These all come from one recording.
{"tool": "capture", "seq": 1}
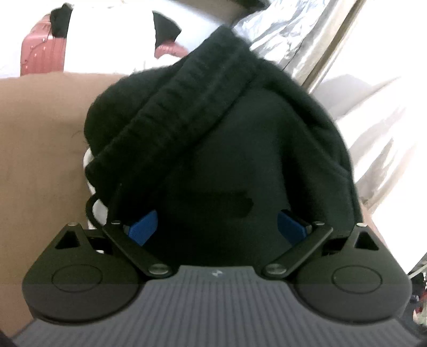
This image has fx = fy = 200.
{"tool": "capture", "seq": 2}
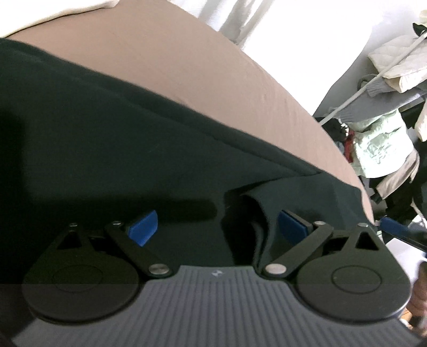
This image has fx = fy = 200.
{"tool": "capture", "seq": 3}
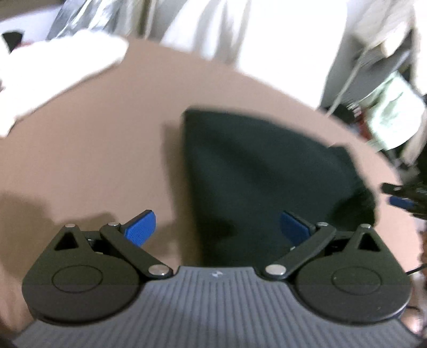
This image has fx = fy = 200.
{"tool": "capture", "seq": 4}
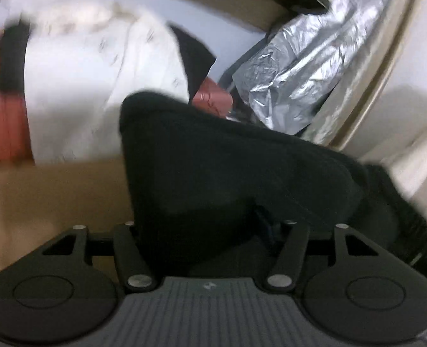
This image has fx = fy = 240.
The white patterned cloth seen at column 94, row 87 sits 0.207 m from the camera.
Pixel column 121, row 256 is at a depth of 0.077 m.
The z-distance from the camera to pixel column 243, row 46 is 0.623 m.
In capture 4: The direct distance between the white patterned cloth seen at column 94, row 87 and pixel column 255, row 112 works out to 0.570 m.
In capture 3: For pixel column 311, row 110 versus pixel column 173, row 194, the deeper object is pixel column 311, row 110.
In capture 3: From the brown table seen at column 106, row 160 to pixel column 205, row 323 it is 0.231 m.
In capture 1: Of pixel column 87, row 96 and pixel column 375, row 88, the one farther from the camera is pixel column 375, row 88.
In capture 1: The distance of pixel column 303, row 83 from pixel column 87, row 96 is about 1.031 m.
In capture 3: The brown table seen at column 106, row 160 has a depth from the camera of 0.223 m.
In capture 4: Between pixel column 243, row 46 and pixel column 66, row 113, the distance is 0.571 m.
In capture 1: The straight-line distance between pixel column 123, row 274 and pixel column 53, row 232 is 0.136 m.
